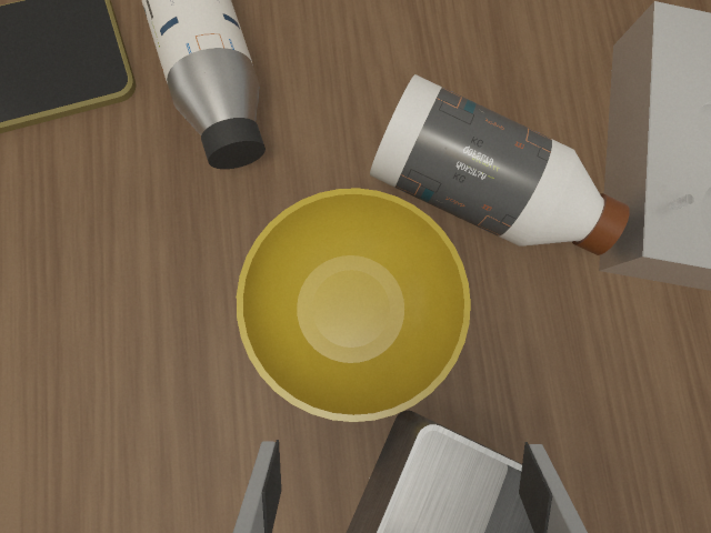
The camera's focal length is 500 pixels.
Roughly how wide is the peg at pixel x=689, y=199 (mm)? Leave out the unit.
5
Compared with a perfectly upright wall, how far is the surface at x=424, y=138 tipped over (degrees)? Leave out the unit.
66
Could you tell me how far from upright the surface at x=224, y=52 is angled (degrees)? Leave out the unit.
62
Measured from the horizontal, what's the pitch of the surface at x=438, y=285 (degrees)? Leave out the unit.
59
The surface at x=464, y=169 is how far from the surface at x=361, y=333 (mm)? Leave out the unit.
100
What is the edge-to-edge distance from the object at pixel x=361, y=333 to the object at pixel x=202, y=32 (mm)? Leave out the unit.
41
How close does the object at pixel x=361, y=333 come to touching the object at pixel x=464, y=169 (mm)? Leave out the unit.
12
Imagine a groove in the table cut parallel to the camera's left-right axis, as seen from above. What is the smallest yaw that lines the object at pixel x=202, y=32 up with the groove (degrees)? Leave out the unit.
71
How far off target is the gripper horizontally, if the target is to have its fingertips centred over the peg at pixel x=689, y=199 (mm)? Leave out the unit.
189
